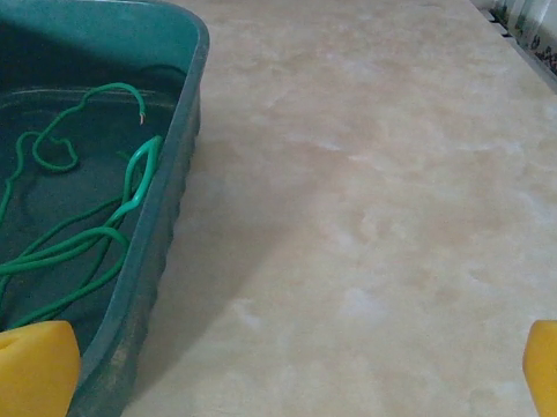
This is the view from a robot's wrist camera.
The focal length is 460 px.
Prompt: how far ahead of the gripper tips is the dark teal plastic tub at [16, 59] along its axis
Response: 21.4 cm

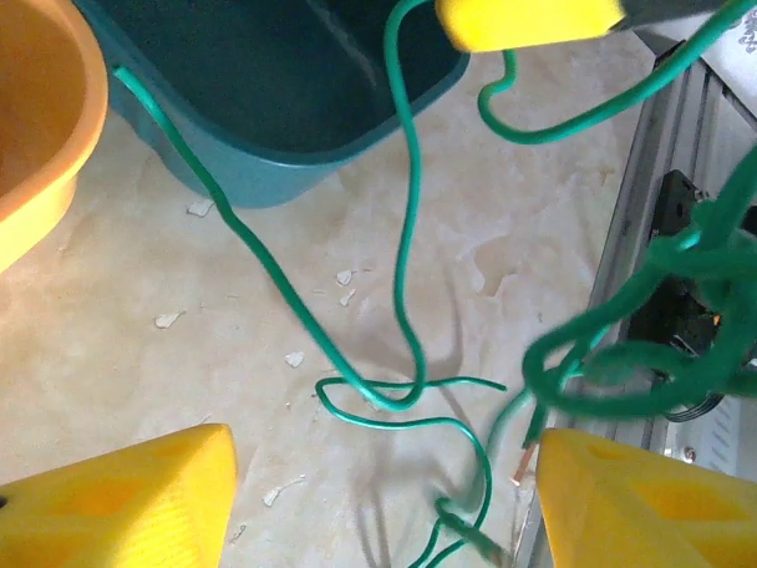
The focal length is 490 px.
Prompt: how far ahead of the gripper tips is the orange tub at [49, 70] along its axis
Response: 10.5 cm

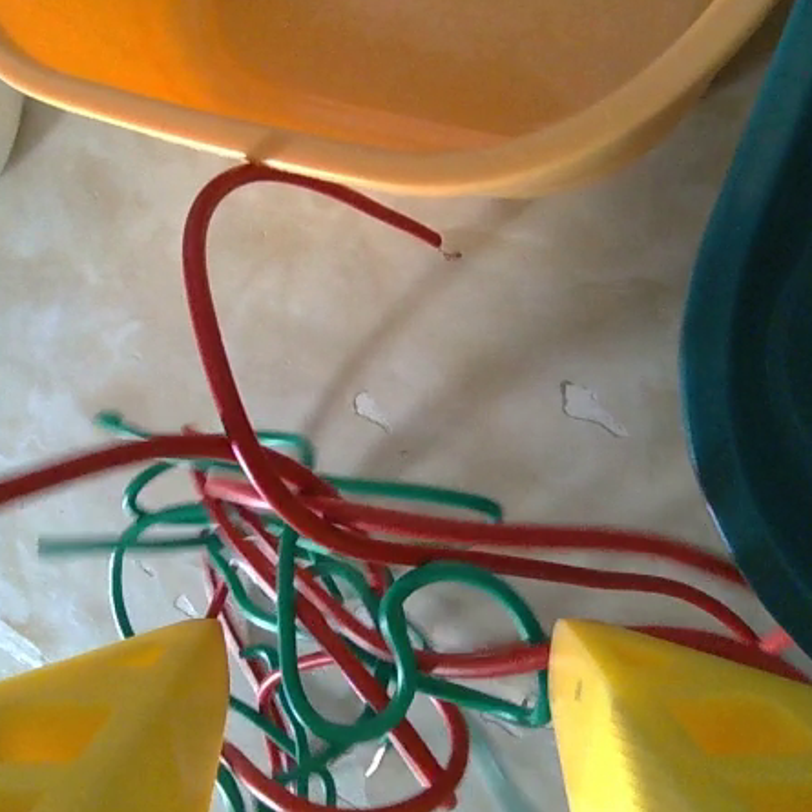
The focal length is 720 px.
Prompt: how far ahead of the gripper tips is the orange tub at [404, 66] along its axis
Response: 11.5 cm

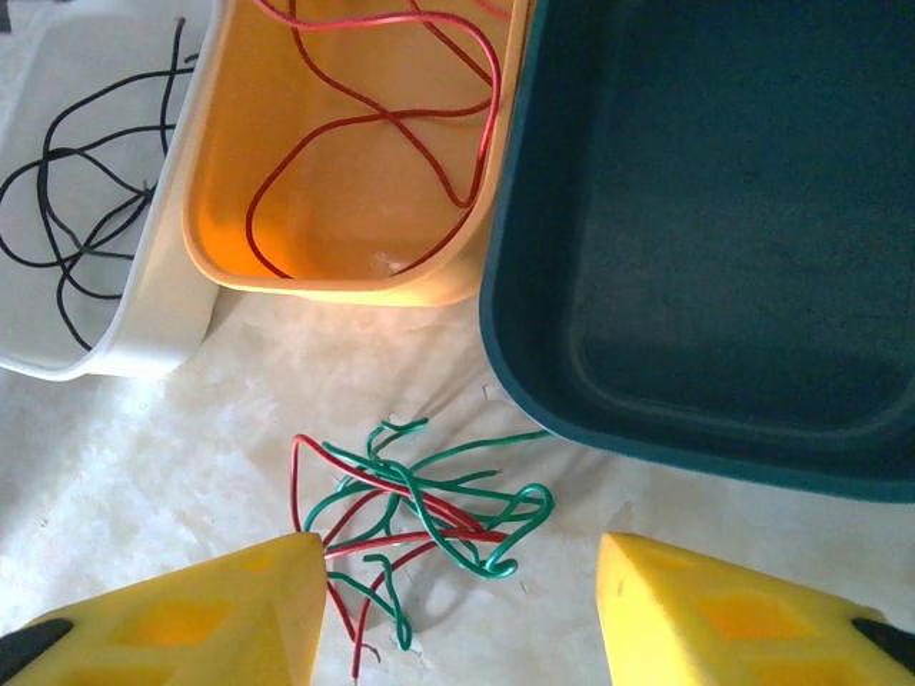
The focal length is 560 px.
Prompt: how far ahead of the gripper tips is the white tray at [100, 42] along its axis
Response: 35.3 cm

